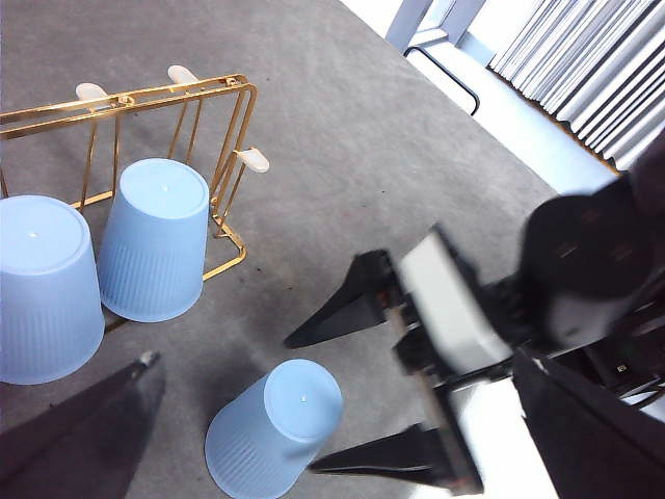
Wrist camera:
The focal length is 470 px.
[INFO] jaw tip to the blue ribbed cup located at (52, 319) distance: 22.6 centimeters
